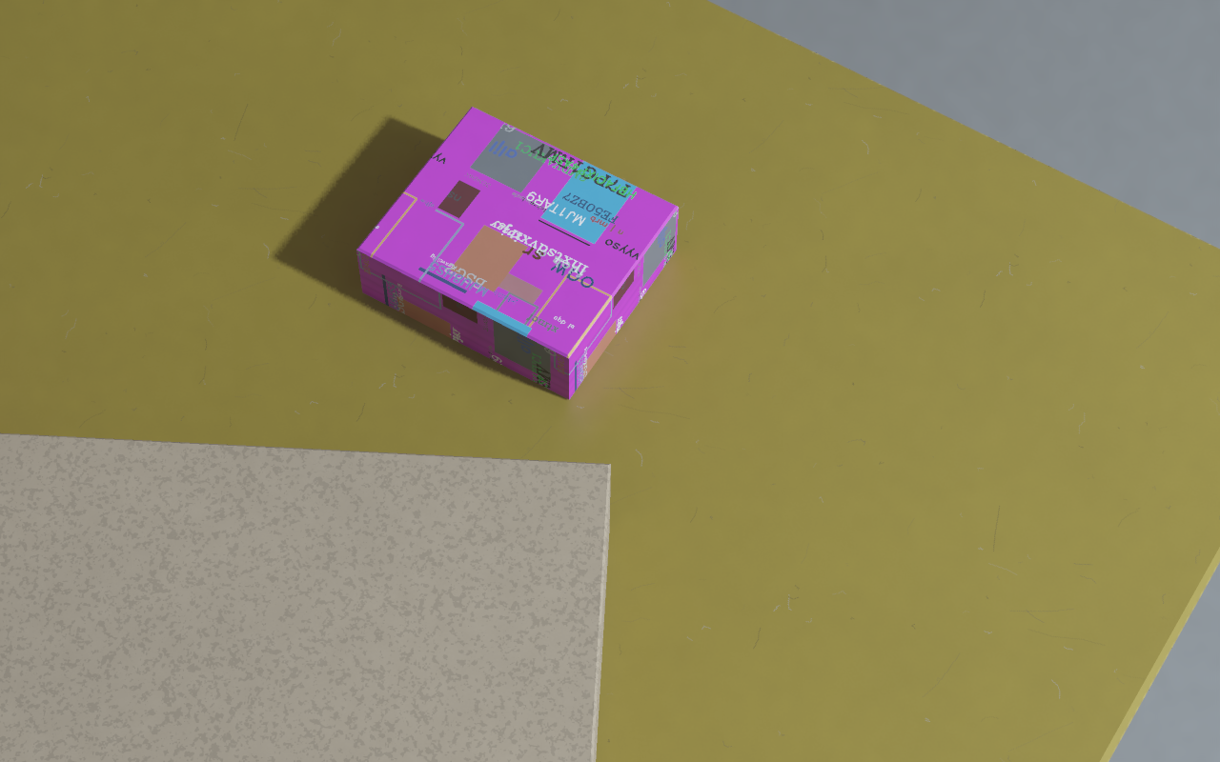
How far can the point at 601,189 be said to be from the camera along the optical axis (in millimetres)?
810

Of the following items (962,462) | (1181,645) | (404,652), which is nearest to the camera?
(404,652)

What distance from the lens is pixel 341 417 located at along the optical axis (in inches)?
31.20

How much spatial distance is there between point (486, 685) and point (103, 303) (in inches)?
8.85

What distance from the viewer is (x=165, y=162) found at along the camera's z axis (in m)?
0.850

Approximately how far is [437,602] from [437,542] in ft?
0.068

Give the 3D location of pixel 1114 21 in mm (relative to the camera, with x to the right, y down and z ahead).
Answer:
(415, -296, 1890)

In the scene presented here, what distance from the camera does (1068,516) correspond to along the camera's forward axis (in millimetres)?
775

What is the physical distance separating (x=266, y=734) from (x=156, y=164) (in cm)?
25.8

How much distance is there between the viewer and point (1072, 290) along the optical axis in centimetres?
82.4

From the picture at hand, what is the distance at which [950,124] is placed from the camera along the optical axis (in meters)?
0.863

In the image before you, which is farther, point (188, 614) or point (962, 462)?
point (962, 462)

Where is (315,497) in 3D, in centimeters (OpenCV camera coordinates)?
(-9.3, 3.7, 72.4)

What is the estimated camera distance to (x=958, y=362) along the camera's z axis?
2.648 feet

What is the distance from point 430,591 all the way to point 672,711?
0.091 m

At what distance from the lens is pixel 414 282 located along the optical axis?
79.2 centimetres

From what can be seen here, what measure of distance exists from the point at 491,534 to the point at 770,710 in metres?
0.107

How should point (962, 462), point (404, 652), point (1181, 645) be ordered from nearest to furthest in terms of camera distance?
1. point (404, 652)
2. point (962, 462)
3. point (1181, 645)

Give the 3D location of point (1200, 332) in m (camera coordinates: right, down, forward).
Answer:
(0.210, -0.017, 0.815)

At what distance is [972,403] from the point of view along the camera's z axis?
79.8 centimetres

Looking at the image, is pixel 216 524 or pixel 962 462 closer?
pixel 216 524

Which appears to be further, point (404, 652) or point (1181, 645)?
point (1181, 645)

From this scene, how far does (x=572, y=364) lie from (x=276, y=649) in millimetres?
150
